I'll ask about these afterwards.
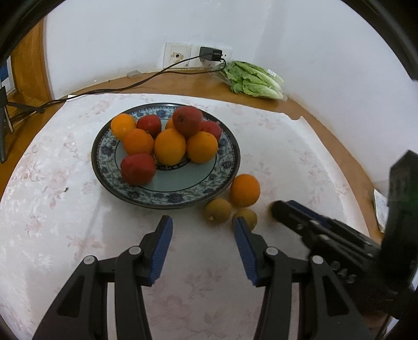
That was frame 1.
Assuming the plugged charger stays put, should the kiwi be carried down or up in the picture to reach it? up
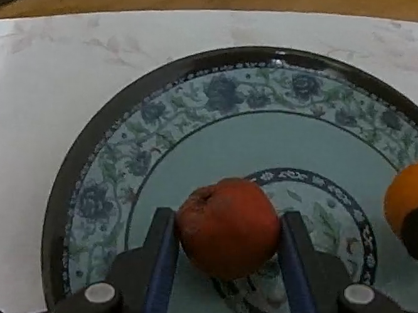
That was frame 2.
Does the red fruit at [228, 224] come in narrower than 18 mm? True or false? false
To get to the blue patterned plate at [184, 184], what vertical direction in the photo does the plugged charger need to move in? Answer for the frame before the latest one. down
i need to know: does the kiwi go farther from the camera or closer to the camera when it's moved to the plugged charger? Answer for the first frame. farther
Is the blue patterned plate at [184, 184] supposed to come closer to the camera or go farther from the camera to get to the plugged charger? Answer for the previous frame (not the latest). farther
